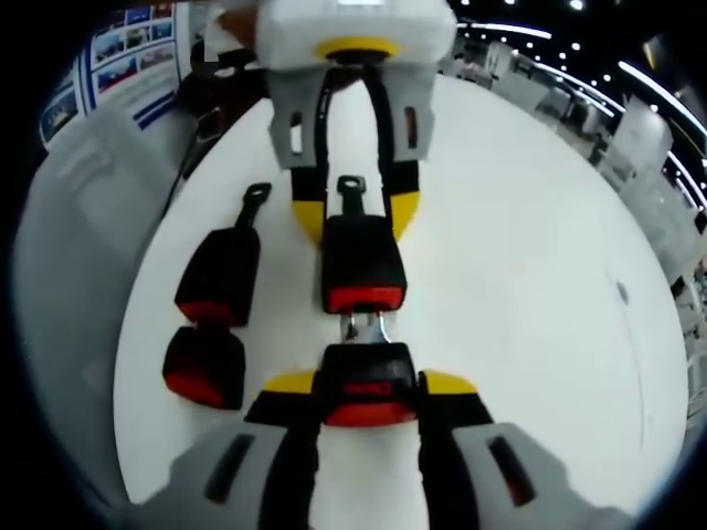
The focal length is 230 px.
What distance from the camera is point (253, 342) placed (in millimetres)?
138

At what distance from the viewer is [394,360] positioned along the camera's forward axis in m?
0.119

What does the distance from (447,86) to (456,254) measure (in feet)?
3.155

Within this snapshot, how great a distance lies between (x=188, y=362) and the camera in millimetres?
97

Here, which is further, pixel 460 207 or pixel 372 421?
pixel 460 207

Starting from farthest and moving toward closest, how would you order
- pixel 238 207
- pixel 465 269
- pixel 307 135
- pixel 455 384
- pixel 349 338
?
pixel 238 207 → pixel 465 269 → pixel 349 338 → pixel 307 135 → pixel 455 384

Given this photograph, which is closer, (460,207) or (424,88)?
(424,88)

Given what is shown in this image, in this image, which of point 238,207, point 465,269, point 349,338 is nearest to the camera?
point 349,338

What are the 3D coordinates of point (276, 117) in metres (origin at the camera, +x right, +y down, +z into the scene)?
(-0.047, -0.086, 0.105)

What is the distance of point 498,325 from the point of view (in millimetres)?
155

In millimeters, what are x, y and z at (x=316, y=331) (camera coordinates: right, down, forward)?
(-29, 40, 147)

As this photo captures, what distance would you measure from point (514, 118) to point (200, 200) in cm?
94.8

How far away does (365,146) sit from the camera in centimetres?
28.6

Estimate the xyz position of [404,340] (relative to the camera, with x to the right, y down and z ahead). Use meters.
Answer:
(0.029, 0.046, 0.147)

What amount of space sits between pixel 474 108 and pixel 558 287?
2.059 ft

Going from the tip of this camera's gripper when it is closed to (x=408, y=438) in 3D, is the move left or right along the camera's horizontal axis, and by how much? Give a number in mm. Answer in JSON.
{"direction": "right", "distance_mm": 24}

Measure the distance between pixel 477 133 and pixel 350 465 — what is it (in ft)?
1.796

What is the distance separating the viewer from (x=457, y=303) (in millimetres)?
164

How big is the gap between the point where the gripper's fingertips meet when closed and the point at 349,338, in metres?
0.027

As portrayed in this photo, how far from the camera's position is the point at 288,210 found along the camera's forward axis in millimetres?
207

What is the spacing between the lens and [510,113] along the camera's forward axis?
62.8 centimetres

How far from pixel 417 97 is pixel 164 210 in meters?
0.293

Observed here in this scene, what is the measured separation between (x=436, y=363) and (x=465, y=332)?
0.107 ft

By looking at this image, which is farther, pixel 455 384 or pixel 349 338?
pixel 349 338

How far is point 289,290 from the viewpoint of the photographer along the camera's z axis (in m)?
0.161

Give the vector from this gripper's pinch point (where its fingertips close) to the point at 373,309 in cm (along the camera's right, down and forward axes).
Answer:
(0.4, -3.7, 2.1)

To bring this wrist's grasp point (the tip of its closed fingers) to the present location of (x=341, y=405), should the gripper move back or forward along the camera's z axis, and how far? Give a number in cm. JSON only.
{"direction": "back", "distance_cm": 2.1}
